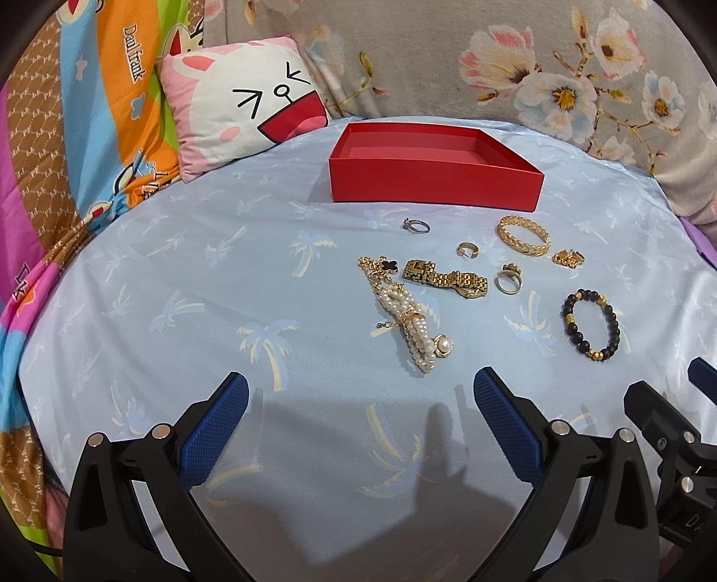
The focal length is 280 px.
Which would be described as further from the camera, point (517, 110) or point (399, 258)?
point (517, 110)

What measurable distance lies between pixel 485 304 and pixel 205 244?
0.255 m

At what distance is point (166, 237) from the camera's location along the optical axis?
0.867ft

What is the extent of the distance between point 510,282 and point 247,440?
7.96 inches

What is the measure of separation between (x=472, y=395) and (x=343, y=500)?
8.2 cm

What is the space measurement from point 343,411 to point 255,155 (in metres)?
0.527

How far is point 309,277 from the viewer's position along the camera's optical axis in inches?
7.88

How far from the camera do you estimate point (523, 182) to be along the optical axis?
0.249 metres

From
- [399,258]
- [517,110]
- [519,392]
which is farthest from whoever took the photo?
[517,110]

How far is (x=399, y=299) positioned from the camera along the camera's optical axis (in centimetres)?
17.7

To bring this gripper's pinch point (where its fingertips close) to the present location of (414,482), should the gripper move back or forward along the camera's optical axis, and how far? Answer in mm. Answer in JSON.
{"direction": "back", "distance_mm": 31}

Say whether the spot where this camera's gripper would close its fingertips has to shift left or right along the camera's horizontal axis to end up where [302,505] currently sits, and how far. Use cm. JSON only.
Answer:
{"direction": "left", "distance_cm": 2.4}

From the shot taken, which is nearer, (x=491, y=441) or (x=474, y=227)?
(x=491, y=441)

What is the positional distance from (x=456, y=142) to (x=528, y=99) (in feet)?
0.903

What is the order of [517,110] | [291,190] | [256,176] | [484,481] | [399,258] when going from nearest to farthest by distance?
[484,481] < [399,258] < [291,190] < [256,176] < [517,110]

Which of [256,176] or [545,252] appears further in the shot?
[256,176]

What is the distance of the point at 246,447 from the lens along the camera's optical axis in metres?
0.112

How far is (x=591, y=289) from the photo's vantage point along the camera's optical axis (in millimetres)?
177

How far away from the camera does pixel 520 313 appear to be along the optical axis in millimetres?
166

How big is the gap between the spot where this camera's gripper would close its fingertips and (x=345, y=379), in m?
0.017

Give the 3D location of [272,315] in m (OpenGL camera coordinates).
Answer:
(-0.056, -0.016, -0.174)

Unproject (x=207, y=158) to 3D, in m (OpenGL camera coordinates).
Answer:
(-0.284, 0.249, -0.420)

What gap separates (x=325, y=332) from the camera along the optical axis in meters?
0.163

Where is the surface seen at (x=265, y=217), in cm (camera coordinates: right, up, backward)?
(-9.8, 7.7, -27.2)

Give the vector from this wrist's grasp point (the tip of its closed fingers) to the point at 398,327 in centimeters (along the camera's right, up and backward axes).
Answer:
(2.4, 1.3, -3.4)

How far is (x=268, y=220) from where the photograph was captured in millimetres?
267

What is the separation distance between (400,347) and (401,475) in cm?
7.2
